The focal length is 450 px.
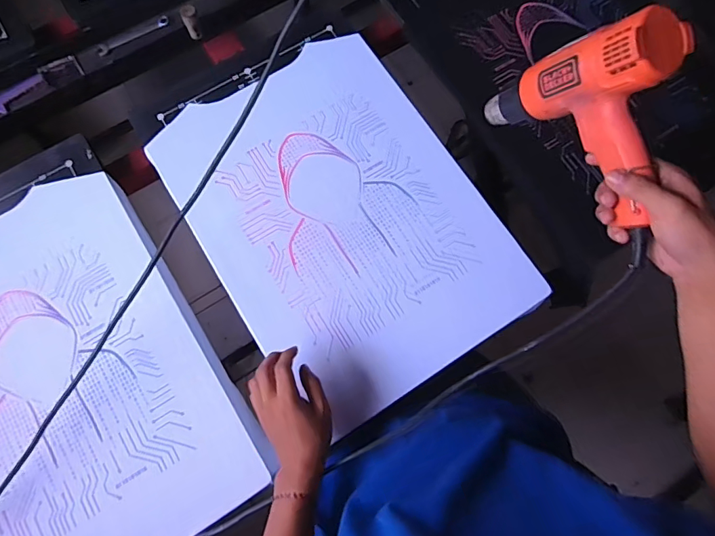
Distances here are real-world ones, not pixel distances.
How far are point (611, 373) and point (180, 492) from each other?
59.0cm

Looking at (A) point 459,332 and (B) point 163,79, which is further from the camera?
(B) point 163,79

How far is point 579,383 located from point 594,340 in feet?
0.212

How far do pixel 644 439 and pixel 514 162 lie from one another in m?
0.436

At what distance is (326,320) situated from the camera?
659 millimetres

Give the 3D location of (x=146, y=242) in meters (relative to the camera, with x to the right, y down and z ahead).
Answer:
(-0.327, -0.039, 0.682)

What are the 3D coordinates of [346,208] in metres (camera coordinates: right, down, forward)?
(-0.018, -0.093, 0.692)

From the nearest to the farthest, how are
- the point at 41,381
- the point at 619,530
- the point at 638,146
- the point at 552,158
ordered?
1. the point at 619,530
2. the point at 638,146
3. the point at 41,381
4. the point at 552,158

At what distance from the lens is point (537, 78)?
47.3 cm

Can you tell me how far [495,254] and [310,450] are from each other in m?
0.381

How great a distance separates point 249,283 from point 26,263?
34.2cm

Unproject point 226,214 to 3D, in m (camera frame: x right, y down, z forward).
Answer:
(-0.201, -0.083, 0.681)

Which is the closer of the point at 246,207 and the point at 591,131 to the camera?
the point at 591,131

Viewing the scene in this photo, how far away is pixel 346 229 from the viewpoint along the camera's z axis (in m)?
0.685

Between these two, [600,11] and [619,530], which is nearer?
[619,530]

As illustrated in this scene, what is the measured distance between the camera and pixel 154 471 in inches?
23.87

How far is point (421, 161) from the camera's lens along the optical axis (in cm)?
70.9

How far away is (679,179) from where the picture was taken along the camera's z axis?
417 mm

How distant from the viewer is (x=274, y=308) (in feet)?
2.158

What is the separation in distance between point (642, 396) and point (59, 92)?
3.131 ft

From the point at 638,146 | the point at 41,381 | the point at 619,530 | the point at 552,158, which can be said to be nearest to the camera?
the point at 619,530

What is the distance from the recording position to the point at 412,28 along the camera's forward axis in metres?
0.774

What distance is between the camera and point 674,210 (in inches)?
15.54
